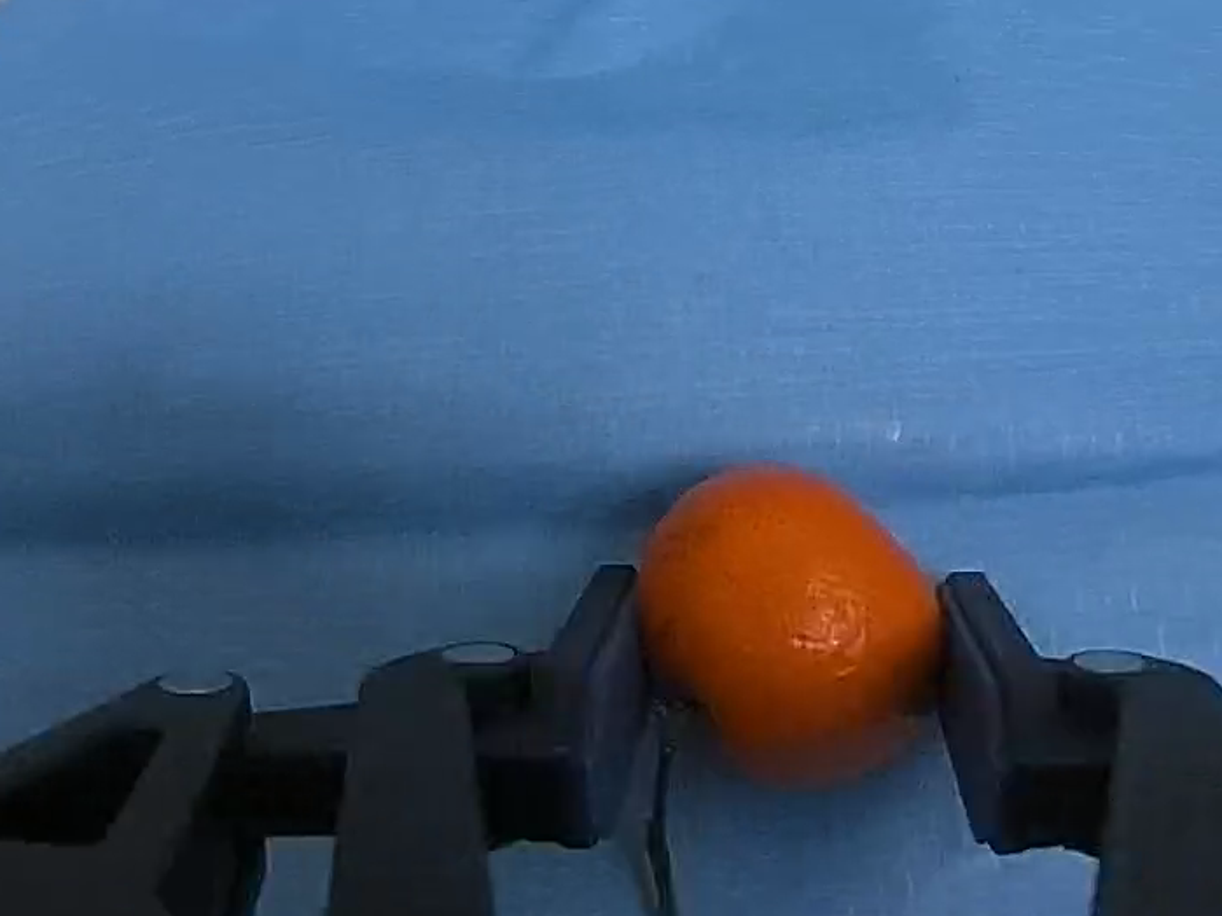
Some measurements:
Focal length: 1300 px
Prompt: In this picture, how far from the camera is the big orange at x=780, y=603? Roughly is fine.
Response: 13cm from the camera.

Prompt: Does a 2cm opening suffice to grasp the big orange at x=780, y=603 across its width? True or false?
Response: false

